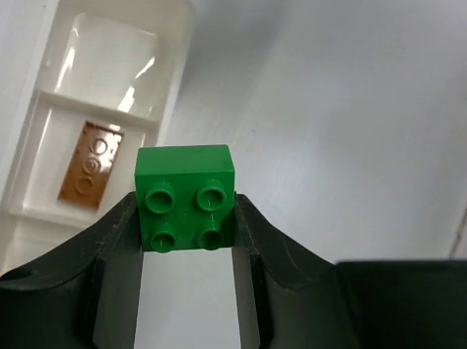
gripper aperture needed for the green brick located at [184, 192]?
approximately 3.1cm
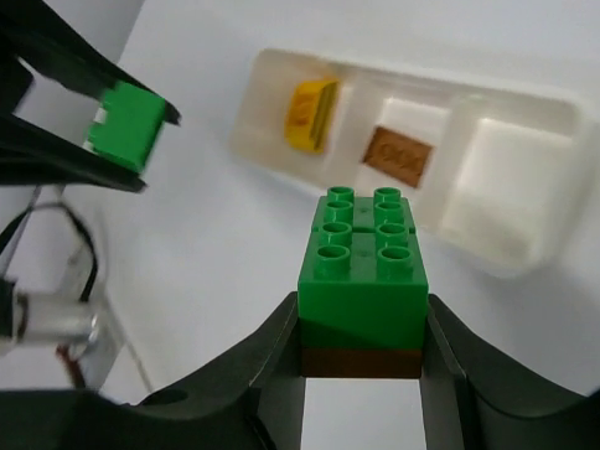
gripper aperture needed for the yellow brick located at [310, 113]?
approximately 4.0cm
